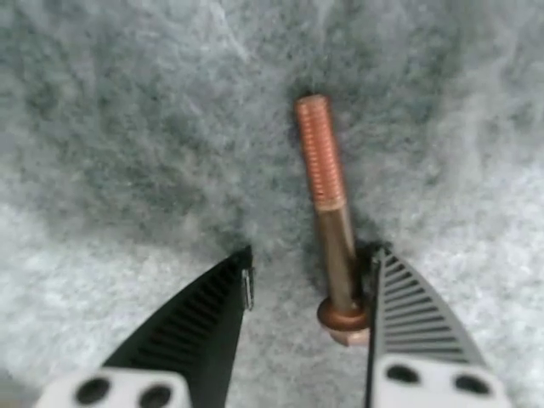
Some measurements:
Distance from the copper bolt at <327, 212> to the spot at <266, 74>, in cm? 3.9cm
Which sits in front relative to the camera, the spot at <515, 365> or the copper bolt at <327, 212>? the copper bolt at <327, 212>
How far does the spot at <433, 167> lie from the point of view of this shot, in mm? 105mm
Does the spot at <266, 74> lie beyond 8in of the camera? no
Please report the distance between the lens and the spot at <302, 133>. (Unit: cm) 9.7cm
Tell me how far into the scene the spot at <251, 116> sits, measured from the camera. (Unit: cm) 9.9cm
